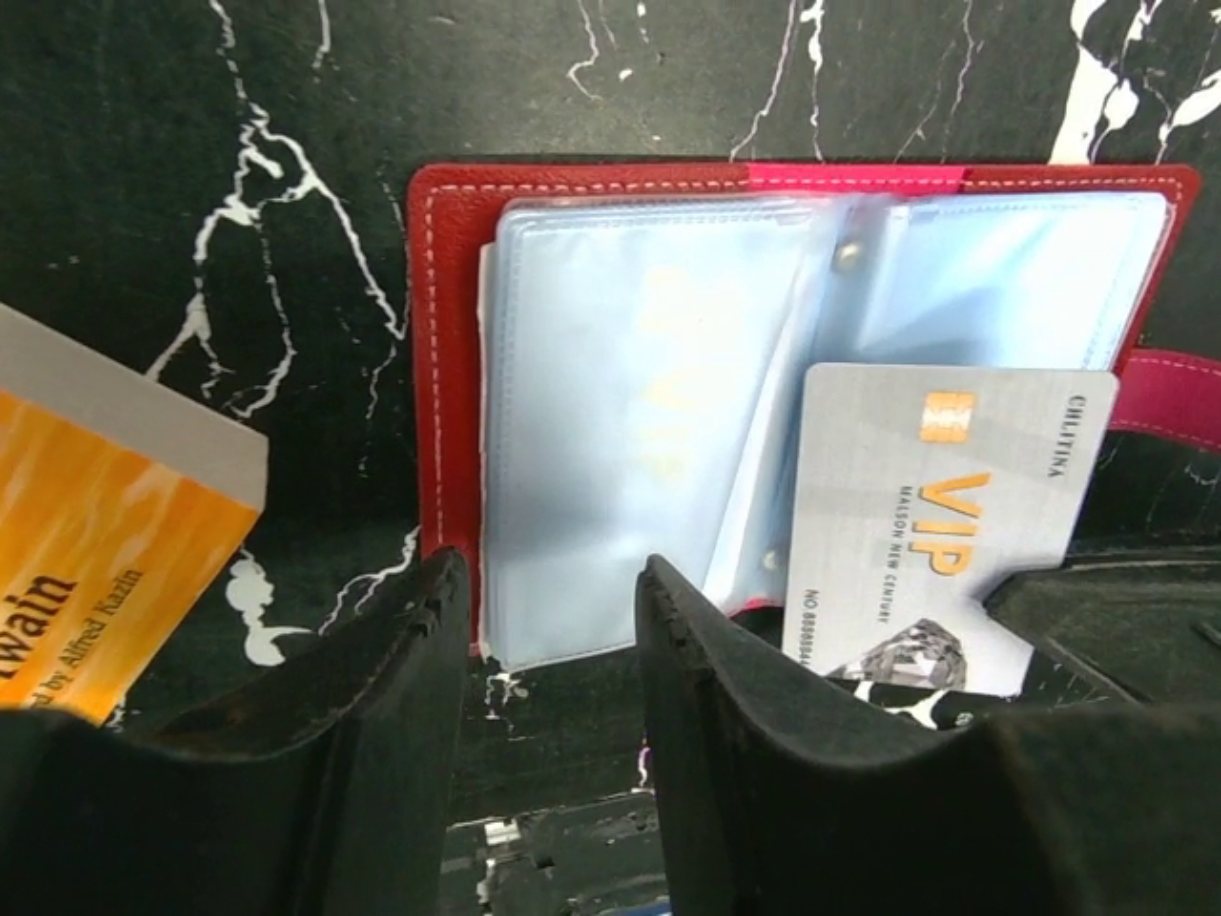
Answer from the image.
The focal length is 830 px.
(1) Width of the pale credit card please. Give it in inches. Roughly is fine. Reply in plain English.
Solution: To fit around the pale credit card, the fingers should spread 2 in.
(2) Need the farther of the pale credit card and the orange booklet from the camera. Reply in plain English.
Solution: Between the pale credit card and the orange booklet, the more distant from the lens is the pale credit card.
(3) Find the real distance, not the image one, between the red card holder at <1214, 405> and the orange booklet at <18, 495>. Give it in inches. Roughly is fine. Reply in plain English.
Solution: Going straight from the red card holder at <1214, 405> to the orange booklet at <18, 495> covers 9 in.
